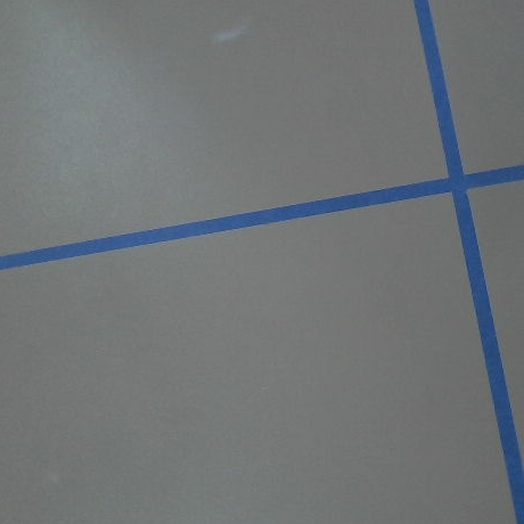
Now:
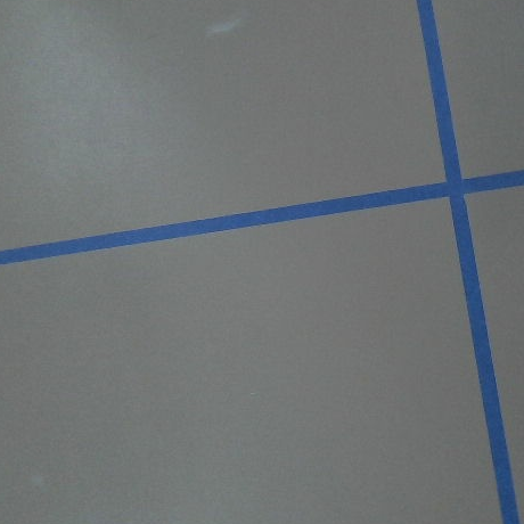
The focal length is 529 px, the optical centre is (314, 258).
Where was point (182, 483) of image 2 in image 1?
[195, 480]
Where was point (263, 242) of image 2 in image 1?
[271, 240]
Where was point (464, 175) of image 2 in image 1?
[465, 171]
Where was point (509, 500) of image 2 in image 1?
[520, 489]
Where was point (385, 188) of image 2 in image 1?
[389, 185]
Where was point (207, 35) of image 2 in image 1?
[214, 43]
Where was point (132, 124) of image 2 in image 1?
[142, 129]
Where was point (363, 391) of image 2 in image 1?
[372, 384]
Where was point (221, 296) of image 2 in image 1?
[231, 294]
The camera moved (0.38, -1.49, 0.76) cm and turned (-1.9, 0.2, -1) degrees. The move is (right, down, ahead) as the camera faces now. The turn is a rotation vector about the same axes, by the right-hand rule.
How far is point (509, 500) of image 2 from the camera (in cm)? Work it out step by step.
In image 1: (520, 489)
Lens distortion: small
Corrected for the turn = (520, 489) rotated by (1.9, -0.2, 1) degrees = (511, 472)
Shift in y = 472 - 500 = -28 px
Pixels from centre = 472 - 258 = 214 px
Depth = (focal length · move down - pixels from centre · move ahead) / shift = (529 · (-1.49) - 214 · 0.76) / (-28) = (-788.21 - 162.64) / (-28) = -950.85 / (-28) = 34.0 cm
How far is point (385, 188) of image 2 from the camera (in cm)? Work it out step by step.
In image 1: (389, 185)
Lens distortion: small
Corrected for the turn = (389, 185) rotated by (1.9, -0.2, 1) degrees = (389, 168)
Shift in y = 168 - 188 = -20 px
Pixels from centre = 168 - 258 = -90 px
Depth = (focal length · move down - pixels from centre · move ahead) / shift = (529 · (-1.49) - (-90) · 0.76) / (-20) = (-788.21 - (-68.4)) / (-20) = -719.81 / (-20) = 36.0 cm
